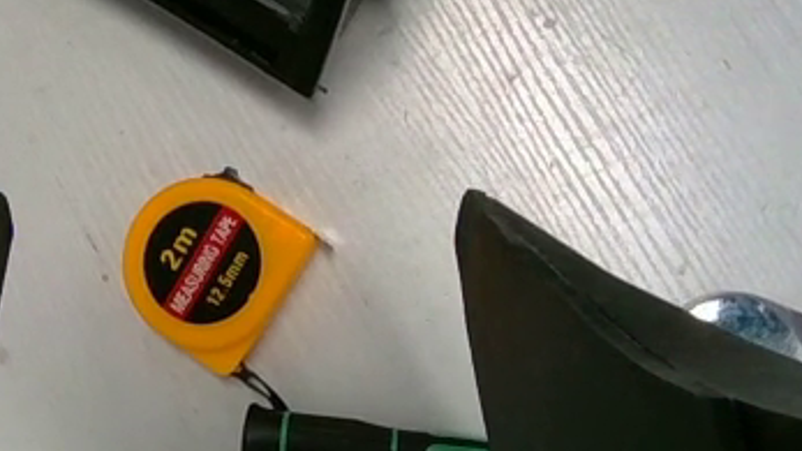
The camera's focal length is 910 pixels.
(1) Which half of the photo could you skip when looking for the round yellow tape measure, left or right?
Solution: right
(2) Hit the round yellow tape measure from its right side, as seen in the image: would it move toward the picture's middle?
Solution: no
